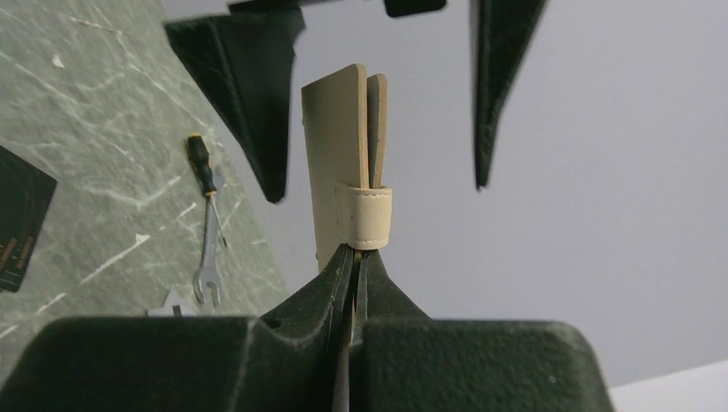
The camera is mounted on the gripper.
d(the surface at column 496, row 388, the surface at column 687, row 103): 770 millimetres
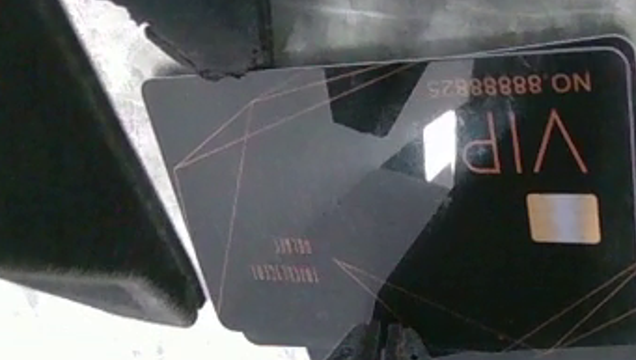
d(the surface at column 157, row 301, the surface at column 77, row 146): 37 millimetres
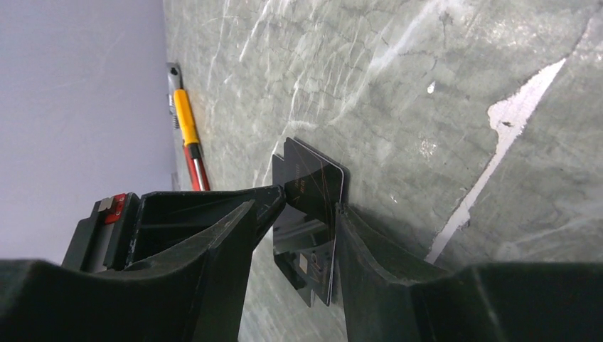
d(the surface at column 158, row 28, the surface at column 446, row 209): 542 millimetres
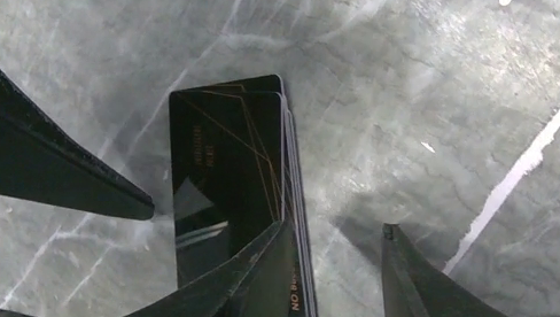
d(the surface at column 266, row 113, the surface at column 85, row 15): 110 millimetres
